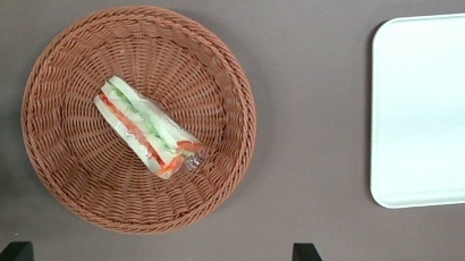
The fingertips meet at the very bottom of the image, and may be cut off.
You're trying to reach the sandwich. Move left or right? left
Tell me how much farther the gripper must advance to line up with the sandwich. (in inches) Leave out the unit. 14
